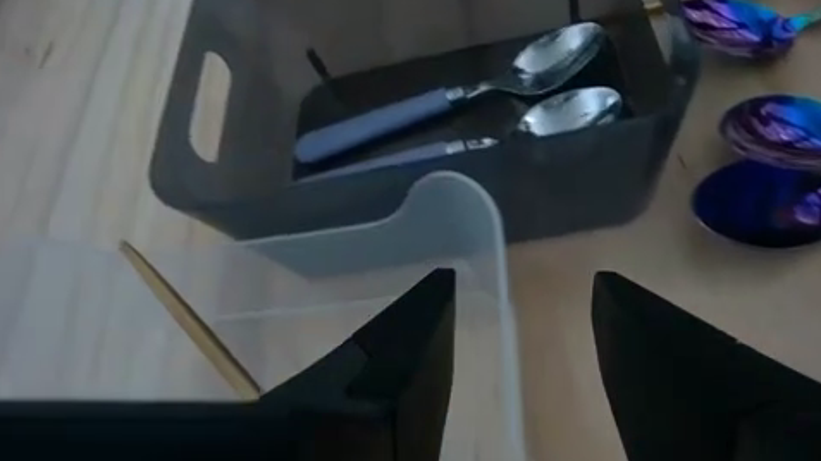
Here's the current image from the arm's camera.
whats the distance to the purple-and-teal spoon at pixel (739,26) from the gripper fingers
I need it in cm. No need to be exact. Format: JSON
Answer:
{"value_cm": 21}
